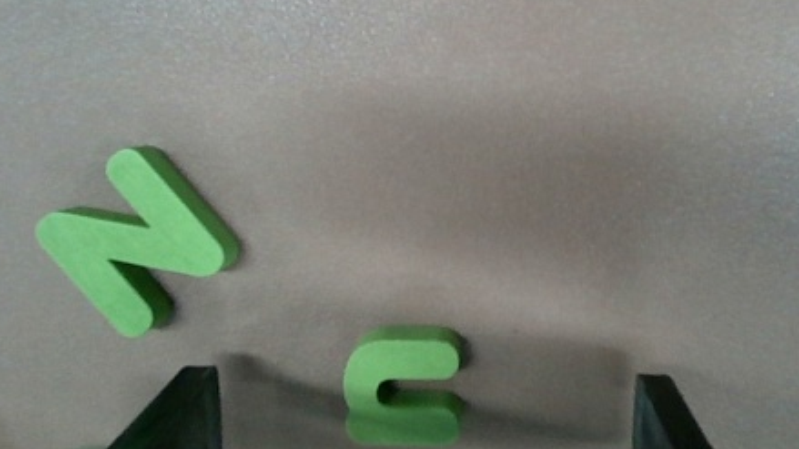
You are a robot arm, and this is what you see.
the small green letter at pixel [364, 384] sideways distance from gripper ... left 0.01 m
